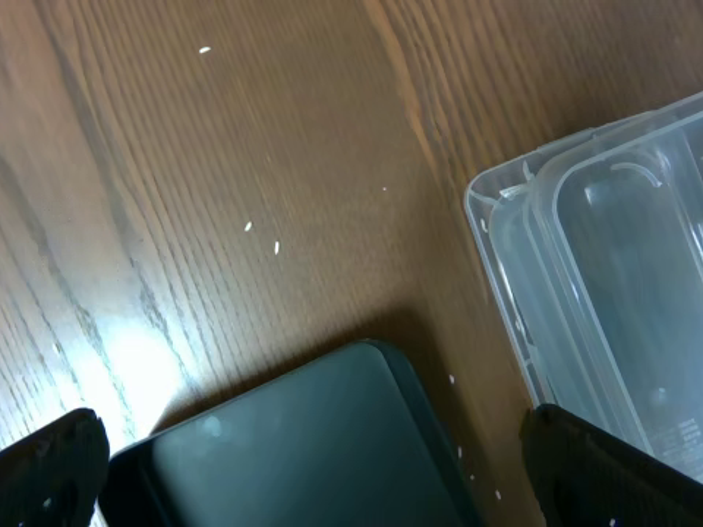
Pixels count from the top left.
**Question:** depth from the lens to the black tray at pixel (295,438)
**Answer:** 29.2 cm

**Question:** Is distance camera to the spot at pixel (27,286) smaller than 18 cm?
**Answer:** no

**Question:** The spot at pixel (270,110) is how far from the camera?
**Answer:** 29.0 cm

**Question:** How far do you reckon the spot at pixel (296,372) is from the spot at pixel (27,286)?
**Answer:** 17.6 cm

